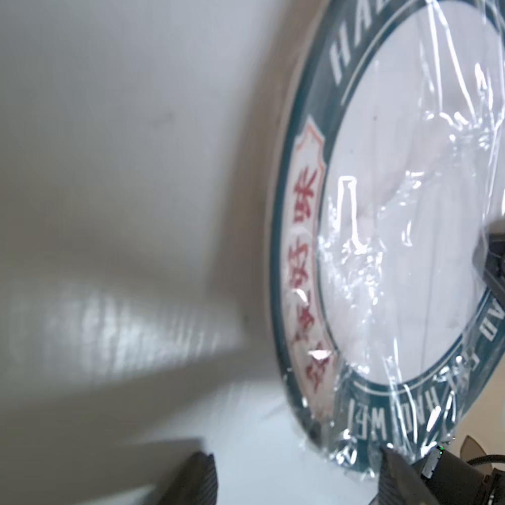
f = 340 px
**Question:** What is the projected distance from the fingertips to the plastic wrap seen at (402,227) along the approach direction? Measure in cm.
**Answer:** The forward distance from the fingertips along the gripper's pointing direction to the plastic wrap seen at (402,227) is 5.0 centimeters.

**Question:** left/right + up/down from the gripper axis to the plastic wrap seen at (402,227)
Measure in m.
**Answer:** To line the gripper up with the plastic wrap seen at (402,227) in its own frame, it should move 0.036 meters right and 0.050 meters up.

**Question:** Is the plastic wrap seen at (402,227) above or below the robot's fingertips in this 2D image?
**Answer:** The plastic wrap seen at (402,227) appears above the robot's fingertips in the 2D image.

